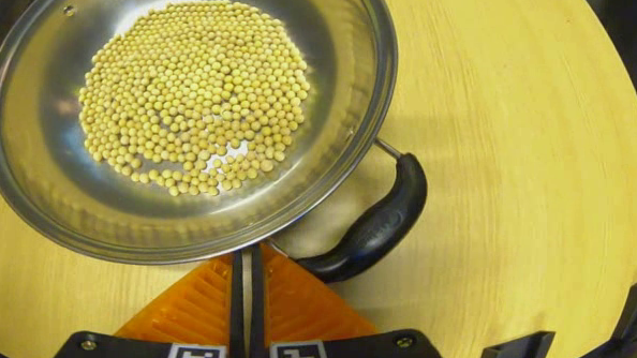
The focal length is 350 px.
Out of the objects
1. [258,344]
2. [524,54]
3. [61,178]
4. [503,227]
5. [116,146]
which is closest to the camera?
[258,344]

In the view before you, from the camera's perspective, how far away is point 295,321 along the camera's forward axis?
0.334 ft

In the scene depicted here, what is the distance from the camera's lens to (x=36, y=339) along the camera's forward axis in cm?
16.9

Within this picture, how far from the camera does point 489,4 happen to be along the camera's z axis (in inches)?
10.97

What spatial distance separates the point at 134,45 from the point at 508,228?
309 mm

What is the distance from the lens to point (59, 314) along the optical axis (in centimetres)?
17.8

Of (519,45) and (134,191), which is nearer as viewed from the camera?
(134,191)

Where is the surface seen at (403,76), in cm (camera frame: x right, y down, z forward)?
(6.9, -8.5, 25.1)

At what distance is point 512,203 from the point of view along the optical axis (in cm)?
22.3

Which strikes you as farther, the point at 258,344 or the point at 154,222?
the point at 154,222

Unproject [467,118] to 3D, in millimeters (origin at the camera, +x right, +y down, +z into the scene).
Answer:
(114, -45, 241)

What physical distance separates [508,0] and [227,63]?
307 mm

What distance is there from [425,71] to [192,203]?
20.2 centimetres

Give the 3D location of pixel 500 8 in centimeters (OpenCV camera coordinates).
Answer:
(20.0, -17.8, 27.8)

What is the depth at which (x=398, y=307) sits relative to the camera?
0.201m

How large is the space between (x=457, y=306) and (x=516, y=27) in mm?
282

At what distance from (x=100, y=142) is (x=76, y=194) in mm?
47

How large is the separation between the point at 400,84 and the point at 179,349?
0.238 metres

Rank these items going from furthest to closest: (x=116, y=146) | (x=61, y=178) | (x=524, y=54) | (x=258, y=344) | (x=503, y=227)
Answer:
1. (x=524, y=54)
2. (x=503, y=227)
3. (x=116, y=146)
4. (x=61, y=178)
5. (x=258, y=344)

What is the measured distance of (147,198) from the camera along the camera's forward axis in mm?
182

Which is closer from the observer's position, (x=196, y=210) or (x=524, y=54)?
(x=196, y=210)

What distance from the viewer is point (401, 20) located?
26.9 centimetres

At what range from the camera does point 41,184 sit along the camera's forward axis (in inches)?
5.80
